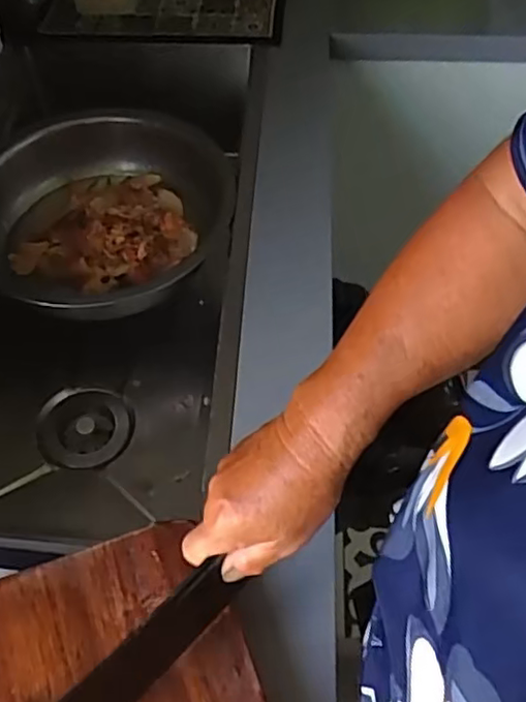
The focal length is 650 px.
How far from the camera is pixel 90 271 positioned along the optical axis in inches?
31.78

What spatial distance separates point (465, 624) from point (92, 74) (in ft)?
2.966

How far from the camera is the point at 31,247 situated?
849 millimetres

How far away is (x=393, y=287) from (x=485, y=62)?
783mm

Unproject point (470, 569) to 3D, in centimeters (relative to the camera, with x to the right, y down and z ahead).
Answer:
(8.2, 8.7, 26.8)

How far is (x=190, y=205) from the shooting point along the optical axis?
954 mm

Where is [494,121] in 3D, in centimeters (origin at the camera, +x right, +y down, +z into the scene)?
(37.7, -37.7, 108.5)

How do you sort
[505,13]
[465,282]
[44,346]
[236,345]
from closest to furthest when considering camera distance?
[465,282]
[236,345]
[44,346]
[505,13]

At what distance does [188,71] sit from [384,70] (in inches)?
11.61

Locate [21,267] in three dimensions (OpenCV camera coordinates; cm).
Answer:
(-31.9, -11.1, 83.1)

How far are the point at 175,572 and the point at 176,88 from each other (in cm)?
78.0

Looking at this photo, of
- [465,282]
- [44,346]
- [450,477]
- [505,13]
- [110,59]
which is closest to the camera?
[450,477]

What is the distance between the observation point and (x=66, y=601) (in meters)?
0.463

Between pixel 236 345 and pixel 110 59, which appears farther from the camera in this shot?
pixel 110 59

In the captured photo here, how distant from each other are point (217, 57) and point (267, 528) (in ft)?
2.589

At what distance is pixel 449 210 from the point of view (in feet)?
1.232

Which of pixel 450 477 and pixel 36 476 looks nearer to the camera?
pixel 450 477

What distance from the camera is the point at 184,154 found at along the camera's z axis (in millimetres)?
900

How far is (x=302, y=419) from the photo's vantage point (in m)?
0.396

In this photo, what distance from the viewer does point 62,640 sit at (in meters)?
0.449

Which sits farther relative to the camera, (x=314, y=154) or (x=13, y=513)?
(x=314, y=154)

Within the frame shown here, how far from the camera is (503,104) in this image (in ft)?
3.510

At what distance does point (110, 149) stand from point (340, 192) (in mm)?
395
